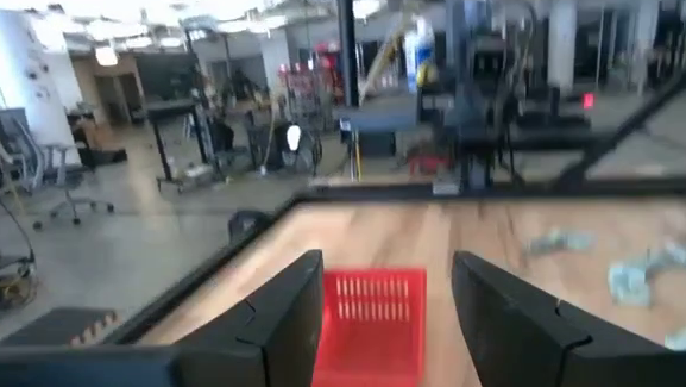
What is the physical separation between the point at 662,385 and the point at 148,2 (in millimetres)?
4245

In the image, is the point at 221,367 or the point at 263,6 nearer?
the point at 221,367

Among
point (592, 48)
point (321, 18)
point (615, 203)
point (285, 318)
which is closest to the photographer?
point (285, 318)

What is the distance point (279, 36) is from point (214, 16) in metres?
0.605

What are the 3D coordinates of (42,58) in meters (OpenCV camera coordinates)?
(-2.780, -1.242, 3.627)

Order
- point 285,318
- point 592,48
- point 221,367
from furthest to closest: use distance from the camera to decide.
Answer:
point 592,48 > point 285,318 > point 221,367

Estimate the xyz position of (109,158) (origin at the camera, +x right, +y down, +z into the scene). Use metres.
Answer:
(-2.491, -0.368, 4.170)

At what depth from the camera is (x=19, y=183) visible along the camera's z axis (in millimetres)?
3462

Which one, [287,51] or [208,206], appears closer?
[208,206]

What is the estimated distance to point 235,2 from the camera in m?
3.417

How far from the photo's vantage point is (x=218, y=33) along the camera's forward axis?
3.536 meters

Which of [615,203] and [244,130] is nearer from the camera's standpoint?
[615,203]

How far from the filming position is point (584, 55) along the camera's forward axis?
259.9 cm

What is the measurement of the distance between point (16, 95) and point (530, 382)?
458.8 centimetres

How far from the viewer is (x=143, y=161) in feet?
14.060

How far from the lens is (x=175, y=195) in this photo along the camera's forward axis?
10.809 ft

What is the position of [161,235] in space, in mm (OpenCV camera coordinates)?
(-1212, 278, 2589)

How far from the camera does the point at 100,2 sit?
3.531 meters

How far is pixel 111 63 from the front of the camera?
3.875m

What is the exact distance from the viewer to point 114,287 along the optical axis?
6.789ft

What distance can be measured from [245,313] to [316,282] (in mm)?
24

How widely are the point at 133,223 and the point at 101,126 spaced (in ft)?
5.812

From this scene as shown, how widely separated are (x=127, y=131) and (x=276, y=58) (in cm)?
202.5
